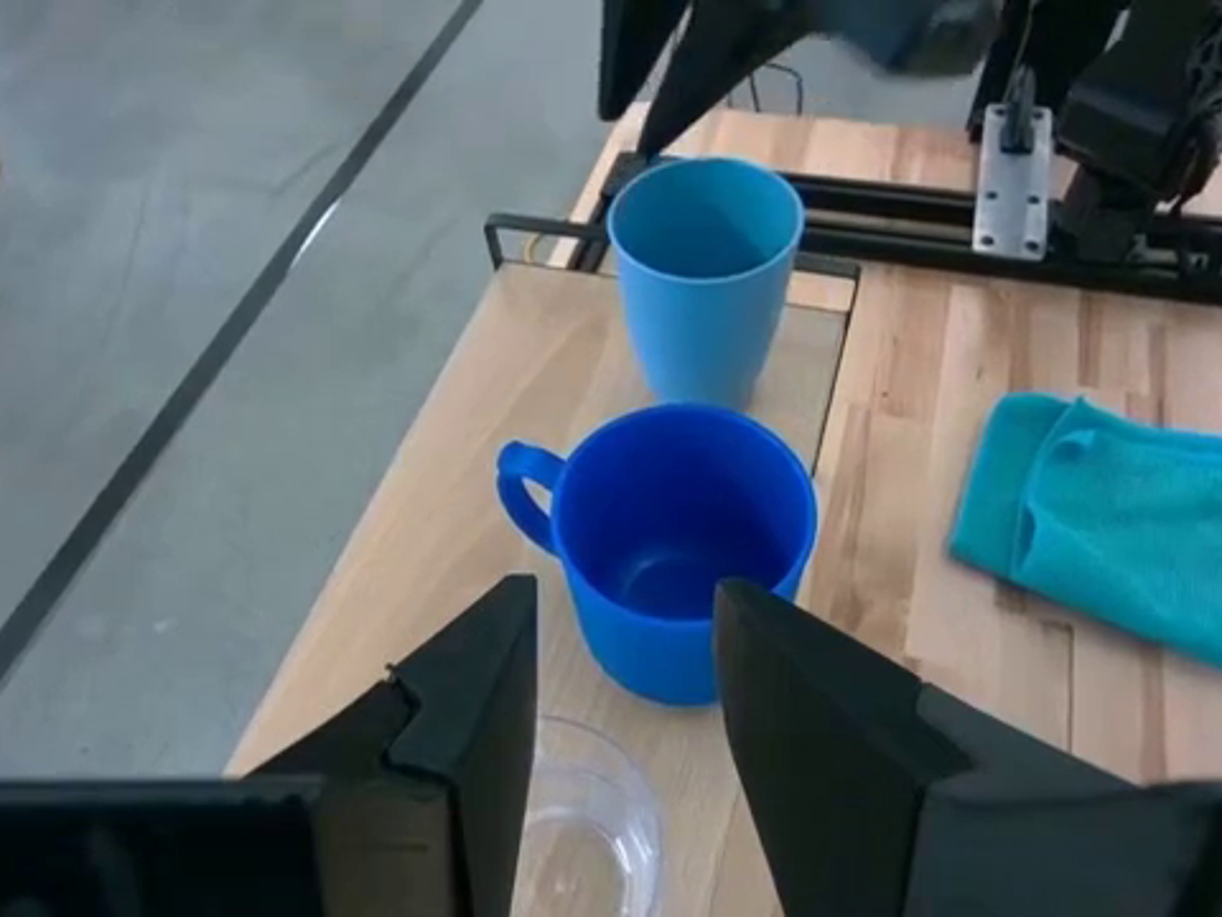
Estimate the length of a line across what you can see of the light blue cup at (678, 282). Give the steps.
Real span ≈ 6.8 cm
Edge pixels: (619, 282), (787, 282)
Apparent span = 787 - 619 = 168 px
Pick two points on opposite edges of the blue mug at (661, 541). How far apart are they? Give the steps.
Real span ≈ 8.8 cm
Edge pixels: (572, 595), (799, 459)
Apparent span = √((799 - 572)² + (595 - 459)²) = 265 px
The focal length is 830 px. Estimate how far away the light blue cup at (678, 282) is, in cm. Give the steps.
Depth = focal length · real span / apparent span = 830 · 6.8 / 168 = 33.6 cm
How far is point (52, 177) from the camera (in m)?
2.513
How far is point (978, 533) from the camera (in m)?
0.495
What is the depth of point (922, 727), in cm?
6.5
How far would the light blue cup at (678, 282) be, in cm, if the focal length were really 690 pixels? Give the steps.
Depth = focal length · real span / apparent span = 690 · 6.8 / 168 = 27.9 cm
